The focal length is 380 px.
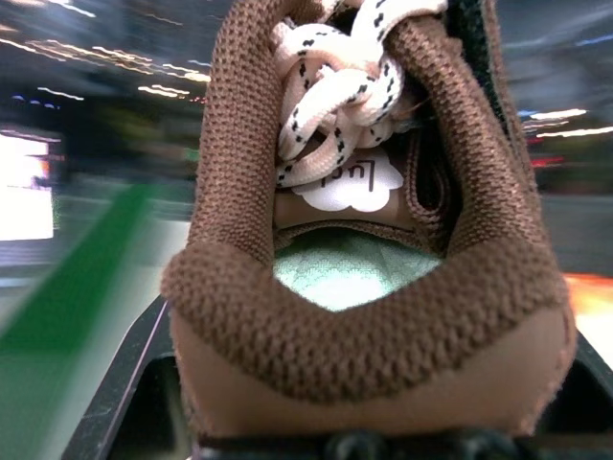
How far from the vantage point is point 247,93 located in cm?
6.2

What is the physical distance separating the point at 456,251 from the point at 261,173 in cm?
3.5

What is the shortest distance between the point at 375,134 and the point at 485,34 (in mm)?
25

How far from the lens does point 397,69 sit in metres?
0.07

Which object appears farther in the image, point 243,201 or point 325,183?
point 325,183

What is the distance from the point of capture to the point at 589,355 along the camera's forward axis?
6.4 cm

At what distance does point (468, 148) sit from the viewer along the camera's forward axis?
0.06 metres

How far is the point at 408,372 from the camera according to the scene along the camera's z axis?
0.166 ft

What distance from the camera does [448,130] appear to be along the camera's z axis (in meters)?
0.06

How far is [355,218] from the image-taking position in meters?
0.09

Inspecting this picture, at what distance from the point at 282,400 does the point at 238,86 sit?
0.160ft

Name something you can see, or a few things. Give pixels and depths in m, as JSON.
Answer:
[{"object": "brown shoe", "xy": [369, 249], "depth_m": 0.089}]

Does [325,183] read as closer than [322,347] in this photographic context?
No

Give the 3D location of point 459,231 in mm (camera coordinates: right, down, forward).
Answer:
(26, 0, 64)

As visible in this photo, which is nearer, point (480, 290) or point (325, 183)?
point (480, 290)

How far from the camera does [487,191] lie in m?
0.06

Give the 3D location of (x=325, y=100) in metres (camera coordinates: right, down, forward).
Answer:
(0.003, -0.023, 0.065)

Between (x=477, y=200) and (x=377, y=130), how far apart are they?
2.3cm
